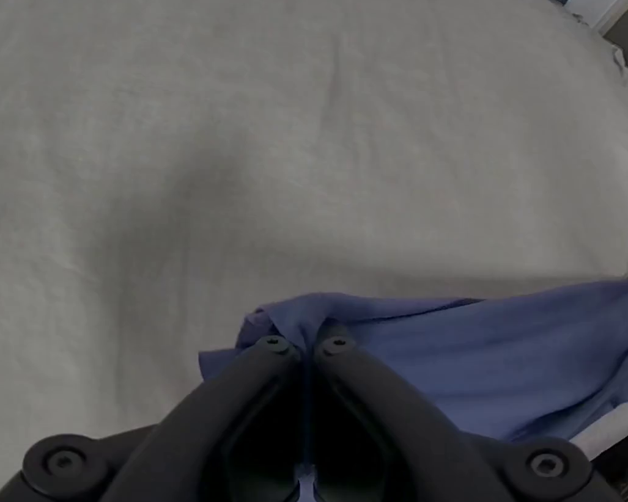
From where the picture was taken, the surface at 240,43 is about 26 centimeters away.
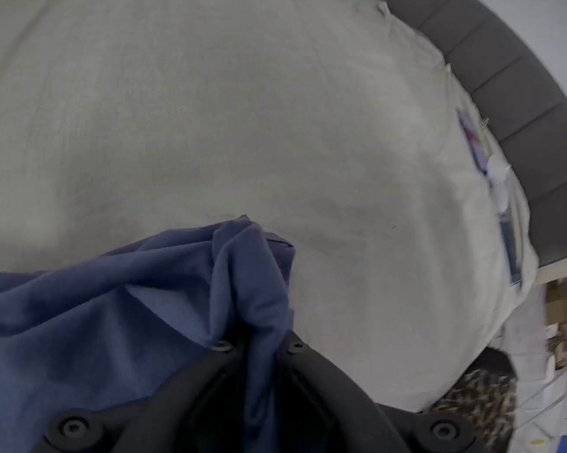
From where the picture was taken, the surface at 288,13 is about 30 centimeters away.
